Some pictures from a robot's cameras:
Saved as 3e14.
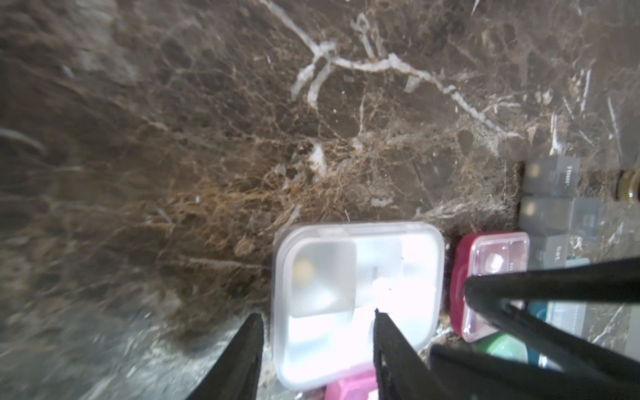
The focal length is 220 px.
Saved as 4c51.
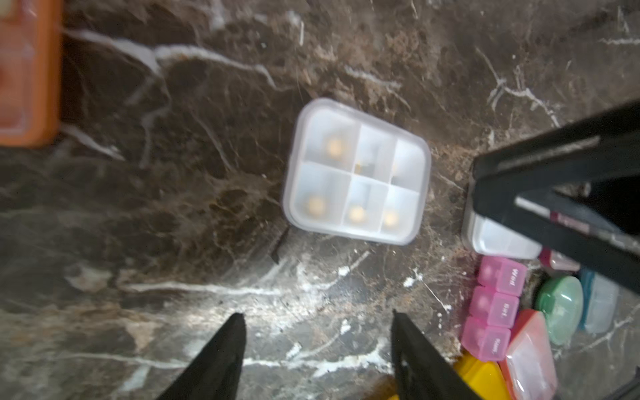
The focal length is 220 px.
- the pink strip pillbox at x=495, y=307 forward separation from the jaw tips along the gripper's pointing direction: 2.9in.
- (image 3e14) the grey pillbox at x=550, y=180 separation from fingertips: 8.0in.
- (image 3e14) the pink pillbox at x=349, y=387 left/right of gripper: Right.
